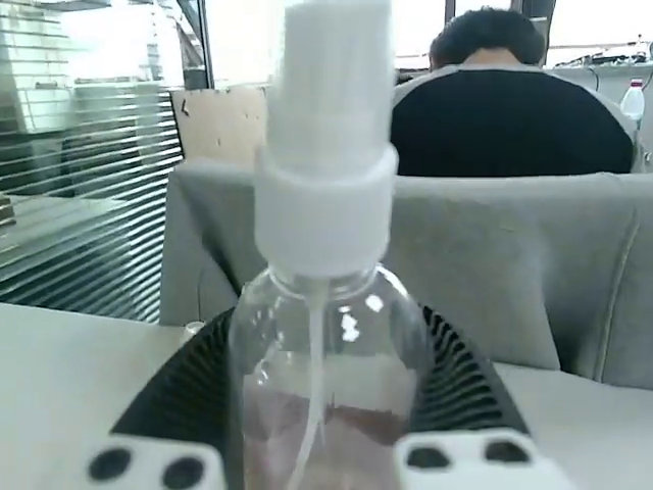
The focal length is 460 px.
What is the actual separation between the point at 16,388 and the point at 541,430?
1.605 ft

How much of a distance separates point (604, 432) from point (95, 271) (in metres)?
1.04

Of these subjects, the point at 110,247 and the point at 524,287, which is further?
the point at 110,247

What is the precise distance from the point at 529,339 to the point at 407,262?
0.13m

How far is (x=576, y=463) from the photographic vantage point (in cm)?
34.5

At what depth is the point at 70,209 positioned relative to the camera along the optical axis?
1.01m

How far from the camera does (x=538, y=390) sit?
0.42 metres

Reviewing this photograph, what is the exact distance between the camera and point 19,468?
356 millimetres

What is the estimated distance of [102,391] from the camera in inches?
17.49

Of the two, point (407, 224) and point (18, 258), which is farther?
point (18, 258)

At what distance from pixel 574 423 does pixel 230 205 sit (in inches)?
13.95

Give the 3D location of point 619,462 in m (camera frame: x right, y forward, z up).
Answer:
(0.212, 0.341, -0.162)

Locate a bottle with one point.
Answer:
(327, 307)

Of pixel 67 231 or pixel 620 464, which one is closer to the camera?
pixel 620 464

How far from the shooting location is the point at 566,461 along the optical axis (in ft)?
1.14

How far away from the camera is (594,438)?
0.37m

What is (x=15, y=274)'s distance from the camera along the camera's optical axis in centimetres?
88.5

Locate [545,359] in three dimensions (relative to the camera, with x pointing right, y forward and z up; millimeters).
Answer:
(197, 432, -107)
